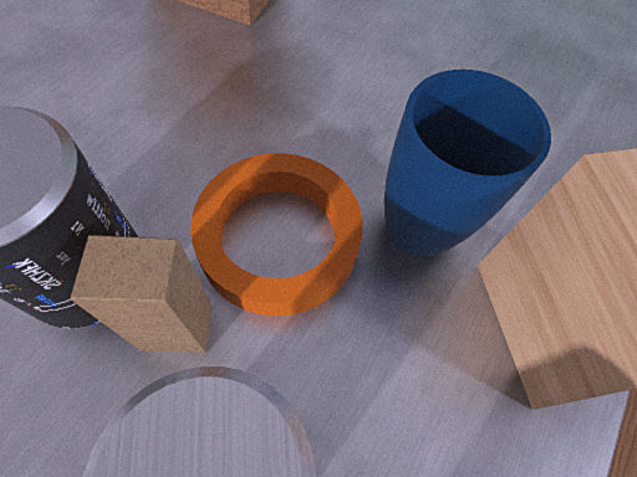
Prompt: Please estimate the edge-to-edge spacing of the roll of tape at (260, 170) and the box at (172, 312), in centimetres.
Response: 0.9

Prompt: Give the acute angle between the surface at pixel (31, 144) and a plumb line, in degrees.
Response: 90

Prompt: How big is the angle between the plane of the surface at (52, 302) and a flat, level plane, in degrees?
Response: 90

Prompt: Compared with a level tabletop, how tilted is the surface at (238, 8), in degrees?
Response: 90

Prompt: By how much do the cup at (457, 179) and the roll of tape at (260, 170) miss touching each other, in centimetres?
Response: 1.5

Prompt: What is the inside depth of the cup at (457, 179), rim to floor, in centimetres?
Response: 10.3

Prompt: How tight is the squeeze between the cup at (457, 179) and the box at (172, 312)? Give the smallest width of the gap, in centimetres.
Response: 11.4

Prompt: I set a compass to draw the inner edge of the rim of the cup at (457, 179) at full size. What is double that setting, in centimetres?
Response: 6.4

